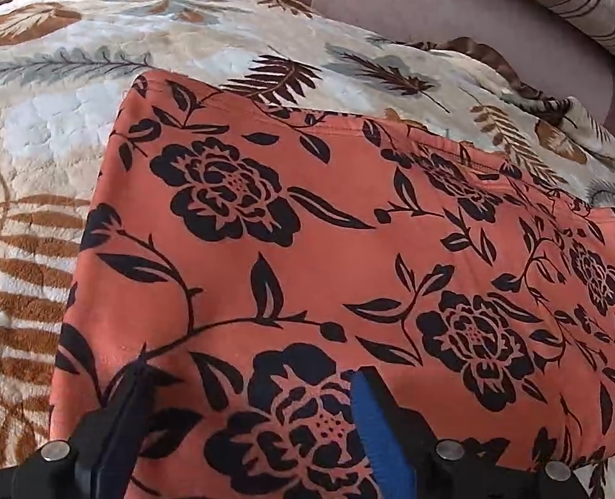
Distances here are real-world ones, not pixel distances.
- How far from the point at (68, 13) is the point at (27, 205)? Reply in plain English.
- That's roughly 30.0 cm.
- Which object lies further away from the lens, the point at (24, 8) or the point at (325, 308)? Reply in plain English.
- the point at (24, 8)
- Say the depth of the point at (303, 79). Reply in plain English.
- I'd estimate 34.7 cm.
